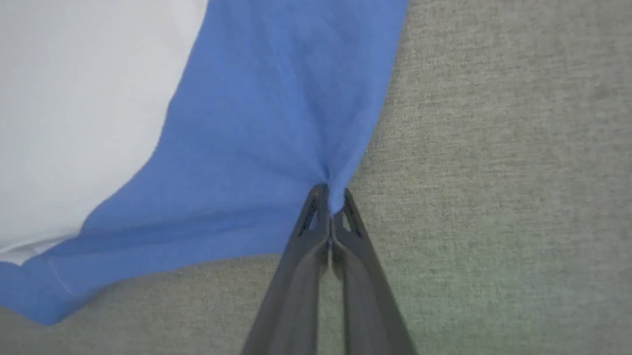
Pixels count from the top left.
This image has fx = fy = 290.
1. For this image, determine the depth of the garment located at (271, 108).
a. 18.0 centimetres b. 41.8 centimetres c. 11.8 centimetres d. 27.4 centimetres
c
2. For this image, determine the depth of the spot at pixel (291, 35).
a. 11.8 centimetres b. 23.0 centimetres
a
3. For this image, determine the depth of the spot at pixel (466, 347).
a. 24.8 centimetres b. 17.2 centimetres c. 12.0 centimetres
c
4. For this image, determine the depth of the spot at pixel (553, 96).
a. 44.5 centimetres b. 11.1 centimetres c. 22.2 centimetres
b
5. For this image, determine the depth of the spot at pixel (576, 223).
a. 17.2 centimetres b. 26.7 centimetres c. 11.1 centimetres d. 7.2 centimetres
c
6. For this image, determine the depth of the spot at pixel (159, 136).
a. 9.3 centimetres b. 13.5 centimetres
b
